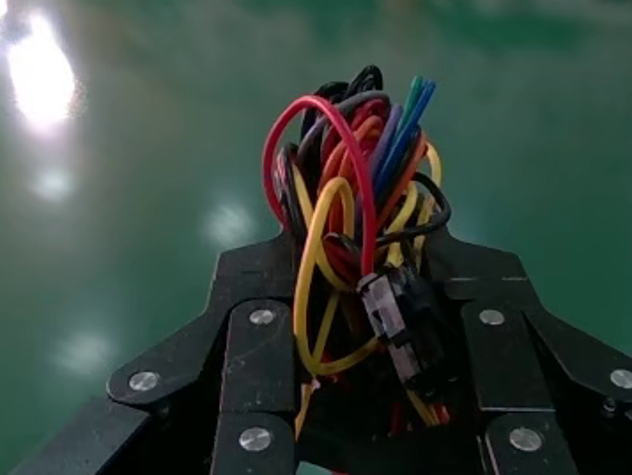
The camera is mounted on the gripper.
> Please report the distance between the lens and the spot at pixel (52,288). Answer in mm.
1953 mm
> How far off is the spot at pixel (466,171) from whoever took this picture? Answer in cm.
249.8 cm
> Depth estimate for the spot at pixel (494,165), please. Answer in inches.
99.6 in
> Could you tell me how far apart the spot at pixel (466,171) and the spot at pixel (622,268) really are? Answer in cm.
63.0 cm
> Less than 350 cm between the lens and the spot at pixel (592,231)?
Yes
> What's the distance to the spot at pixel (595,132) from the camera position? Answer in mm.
2731 mm
